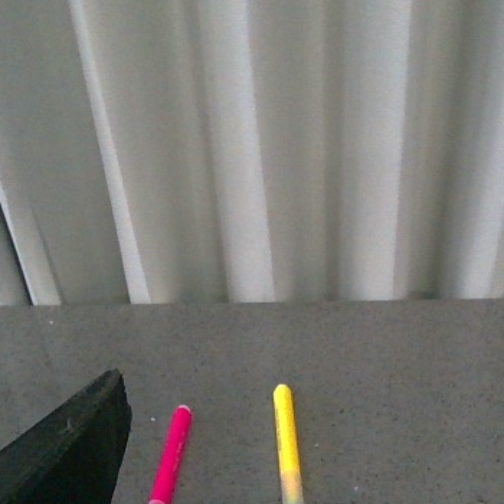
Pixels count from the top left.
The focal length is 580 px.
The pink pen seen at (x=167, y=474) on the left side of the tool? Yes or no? Yes.
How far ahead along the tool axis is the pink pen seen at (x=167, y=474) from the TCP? 216 mm.
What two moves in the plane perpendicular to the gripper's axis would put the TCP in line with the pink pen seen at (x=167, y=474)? Left: 114 mm / down: 285 mm.
